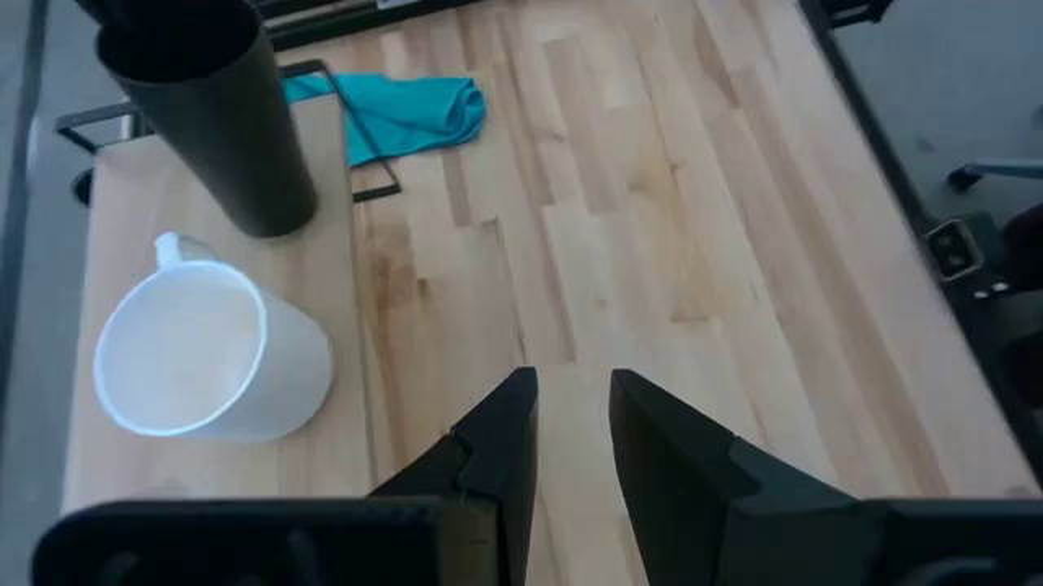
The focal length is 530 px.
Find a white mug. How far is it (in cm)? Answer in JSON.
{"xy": [198, 349], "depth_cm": 28.9}
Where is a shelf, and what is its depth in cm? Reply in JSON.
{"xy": [334, 375], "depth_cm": 33.4}
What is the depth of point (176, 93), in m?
0.244
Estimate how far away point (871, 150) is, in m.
0.505
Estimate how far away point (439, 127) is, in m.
0.539
